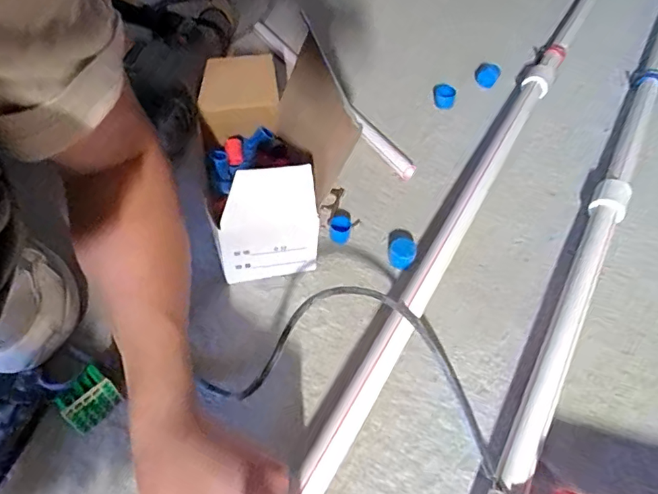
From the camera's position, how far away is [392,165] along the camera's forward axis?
0.61 metres

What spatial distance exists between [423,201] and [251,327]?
25.2cm

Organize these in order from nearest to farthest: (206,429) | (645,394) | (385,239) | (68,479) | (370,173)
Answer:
(206,429) < (68,479) < (645,394) < (385,239) < (370,173)

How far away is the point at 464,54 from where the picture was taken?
1120 mm

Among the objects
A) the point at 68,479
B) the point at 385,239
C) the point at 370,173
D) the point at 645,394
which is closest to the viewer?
the point at 68,479

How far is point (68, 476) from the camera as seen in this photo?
38.7 centimetres

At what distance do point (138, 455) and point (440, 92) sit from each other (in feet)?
1.94

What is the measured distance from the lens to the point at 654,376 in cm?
43.6

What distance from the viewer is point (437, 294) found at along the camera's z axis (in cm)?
49.7

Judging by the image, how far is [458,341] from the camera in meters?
0.46

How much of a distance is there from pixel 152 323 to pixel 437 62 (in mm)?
1035

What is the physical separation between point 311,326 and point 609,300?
29.8cm

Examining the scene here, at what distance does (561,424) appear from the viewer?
0.41 m

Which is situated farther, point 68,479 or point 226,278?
point 226,278

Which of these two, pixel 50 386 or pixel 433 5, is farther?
pixel 433 5

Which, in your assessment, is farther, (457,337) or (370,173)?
(370,173)

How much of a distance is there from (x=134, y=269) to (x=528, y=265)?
1.300ft

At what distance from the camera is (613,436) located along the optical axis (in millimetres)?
407

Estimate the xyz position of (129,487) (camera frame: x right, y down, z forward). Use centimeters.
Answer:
(-15.7, 18.9, 37.8)

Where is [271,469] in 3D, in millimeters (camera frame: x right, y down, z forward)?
(-35, 137, 296)

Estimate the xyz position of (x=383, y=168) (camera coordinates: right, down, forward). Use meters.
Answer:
(0.068, -0.099, 0.610)

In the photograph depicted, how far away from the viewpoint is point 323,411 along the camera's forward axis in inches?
16.37

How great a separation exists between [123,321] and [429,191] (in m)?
0.38
